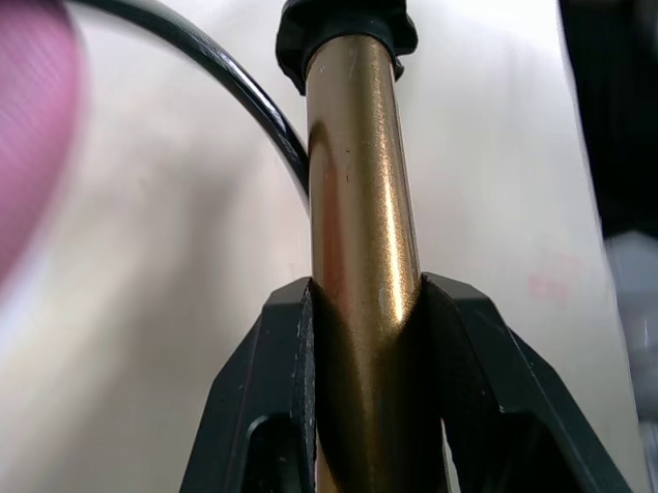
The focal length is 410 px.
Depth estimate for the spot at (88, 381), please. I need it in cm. roughly 13.5 cm
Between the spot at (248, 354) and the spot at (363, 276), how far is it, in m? roughly 0.030 m
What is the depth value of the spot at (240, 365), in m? roughly 0.068 m
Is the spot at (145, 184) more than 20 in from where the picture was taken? no
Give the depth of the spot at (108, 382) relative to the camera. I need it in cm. roughly 13.6 cm
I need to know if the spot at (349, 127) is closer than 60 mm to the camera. no
